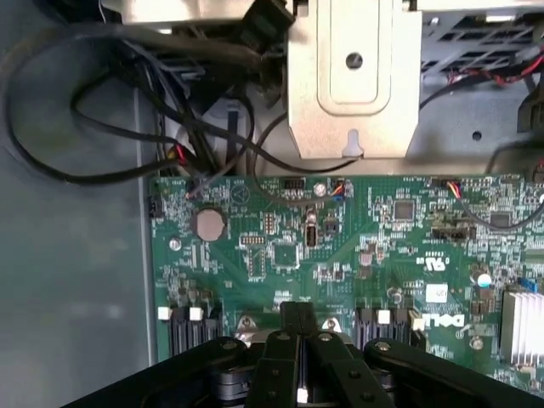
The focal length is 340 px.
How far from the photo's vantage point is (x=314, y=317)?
0.128 m

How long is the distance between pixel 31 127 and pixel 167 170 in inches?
3.97

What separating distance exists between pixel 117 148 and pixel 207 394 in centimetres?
14.4

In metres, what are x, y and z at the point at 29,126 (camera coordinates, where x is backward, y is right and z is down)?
(-0.125, -0.092, -0.031)

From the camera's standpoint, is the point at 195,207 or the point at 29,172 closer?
the point at 29,172

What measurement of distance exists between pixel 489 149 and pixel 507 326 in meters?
0.112

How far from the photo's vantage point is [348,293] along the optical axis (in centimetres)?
21.8

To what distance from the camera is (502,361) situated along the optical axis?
215 millimetres

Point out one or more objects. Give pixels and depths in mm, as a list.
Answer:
- motherboard [340, 254]: 215 mm

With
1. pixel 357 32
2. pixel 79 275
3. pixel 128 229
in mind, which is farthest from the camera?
pixel 128 229

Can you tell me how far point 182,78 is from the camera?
207 millimetres

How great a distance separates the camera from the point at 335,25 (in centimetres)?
12.2

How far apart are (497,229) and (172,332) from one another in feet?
0.699

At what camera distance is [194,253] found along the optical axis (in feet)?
0.732

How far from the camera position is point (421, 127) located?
0.216 m

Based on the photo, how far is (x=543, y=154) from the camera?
0.211 metres

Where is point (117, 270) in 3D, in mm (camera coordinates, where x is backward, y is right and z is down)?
(-187, -87, 35)

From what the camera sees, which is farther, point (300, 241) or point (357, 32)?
point (300, 241)
